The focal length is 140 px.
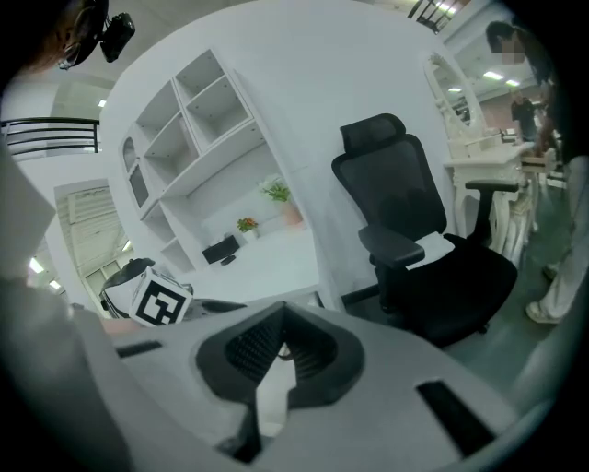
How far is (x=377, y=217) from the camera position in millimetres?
589

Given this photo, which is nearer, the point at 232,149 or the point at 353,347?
the point at 353,347

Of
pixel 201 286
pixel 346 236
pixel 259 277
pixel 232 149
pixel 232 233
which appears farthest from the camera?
pixel 232 233

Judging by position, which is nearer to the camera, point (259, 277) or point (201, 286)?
point (259, 277)

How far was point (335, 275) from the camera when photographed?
92.0 cm

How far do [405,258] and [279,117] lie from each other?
2.870 feet

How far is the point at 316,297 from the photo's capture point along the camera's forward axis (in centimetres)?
27.0

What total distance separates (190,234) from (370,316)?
1.332 metres

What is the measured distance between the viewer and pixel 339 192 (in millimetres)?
751

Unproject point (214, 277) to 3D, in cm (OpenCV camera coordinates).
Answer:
(-30.2, 17.8, 53.4)

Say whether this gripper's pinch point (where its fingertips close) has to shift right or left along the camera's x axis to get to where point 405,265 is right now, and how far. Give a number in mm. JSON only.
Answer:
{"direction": "right", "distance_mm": 230}

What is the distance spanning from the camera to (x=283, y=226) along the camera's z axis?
2.708 ft

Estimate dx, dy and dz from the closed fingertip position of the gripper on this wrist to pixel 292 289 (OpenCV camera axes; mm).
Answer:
(17, 51, 152)

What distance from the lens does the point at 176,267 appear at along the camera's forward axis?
0.841 meters

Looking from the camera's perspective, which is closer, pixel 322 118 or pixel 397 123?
pixel 397 123

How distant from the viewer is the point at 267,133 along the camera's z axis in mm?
480

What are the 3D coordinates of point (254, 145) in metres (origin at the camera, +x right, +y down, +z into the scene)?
(-0.180, -0.502, 0.684)

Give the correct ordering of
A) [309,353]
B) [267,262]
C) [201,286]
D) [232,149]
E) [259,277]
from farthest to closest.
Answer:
[232,149]
[201,286]
[267,262]
[259,277]
[309,353]

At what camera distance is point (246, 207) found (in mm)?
840

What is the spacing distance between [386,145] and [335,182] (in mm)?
339

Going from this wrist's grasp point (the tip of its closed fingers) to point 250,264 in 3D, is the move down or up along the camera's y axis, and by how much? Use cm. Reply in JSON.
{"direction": "down", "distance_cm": 5.4}

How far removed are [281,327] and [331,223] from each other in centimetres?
78.1

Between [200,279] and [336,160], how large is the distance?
89.8 cm

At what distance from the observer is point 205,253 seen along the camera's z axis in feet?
2.708

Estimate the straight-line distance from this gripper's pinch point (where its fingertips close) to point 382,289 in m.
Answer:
0.485

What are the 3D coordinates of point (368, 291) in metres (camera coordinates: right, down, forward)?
(0.618, 0.425, 0.921)

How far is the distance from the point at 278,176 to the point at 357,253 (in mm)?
687
